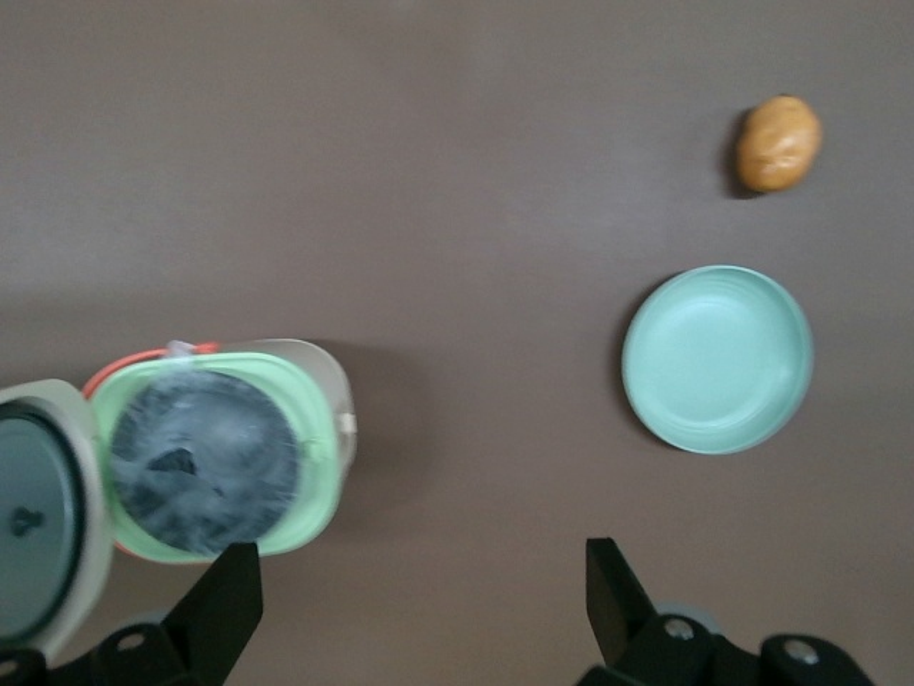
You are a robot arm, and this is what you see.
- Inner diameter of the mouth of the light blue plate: 0.187 meters
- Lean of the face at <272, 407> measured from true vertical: 61°
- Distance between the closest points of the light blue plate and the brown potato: 0.076 meters
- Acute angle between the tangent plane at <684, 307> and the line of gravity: 83°
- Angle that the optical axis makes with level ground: 83°
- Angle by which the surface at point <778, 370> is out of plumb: 73°
